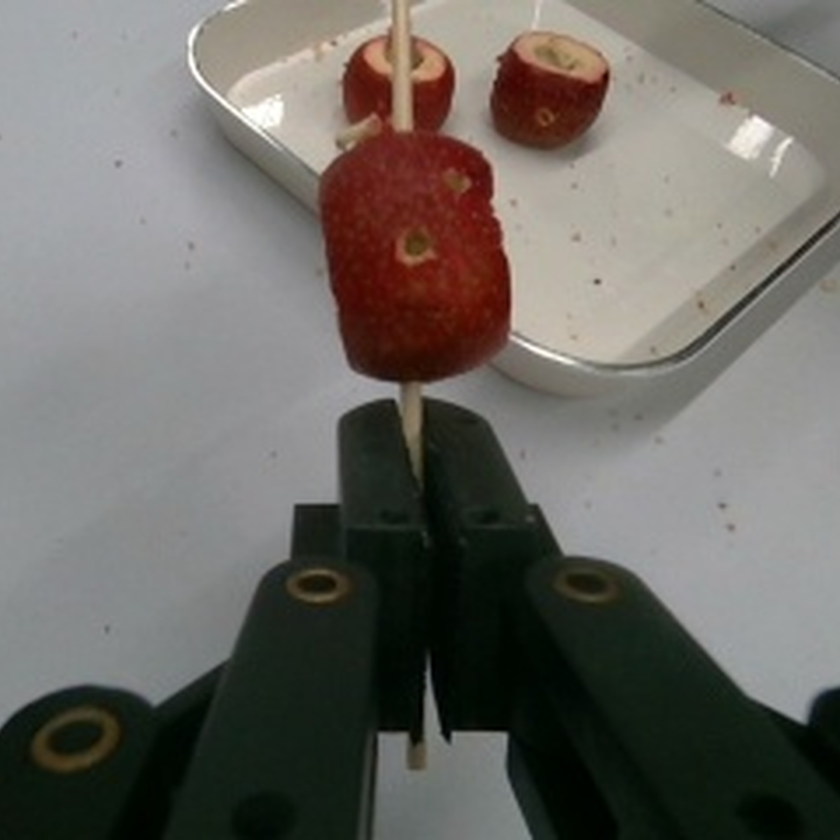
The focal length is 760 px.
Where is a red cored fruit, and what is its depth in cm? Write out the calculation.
Location: (414, 236)
Edges: (395, 135), (437, 376)
Span in the image = √((437 − 395)² + (376 − 135)²) = 245 px
True span ≈ 2.8 cm
Distance from the camera = focal length × true span ÷ span in the image = 760 × 2.8 ÷ 245 = 8.7 cm
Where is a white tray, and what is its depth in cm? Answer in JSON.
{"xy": [677, 229], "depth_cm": 19.5}
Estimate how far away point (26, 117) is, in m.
0.200
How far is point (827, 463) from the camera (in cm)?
16.2
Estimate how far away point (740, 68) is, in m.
0.226
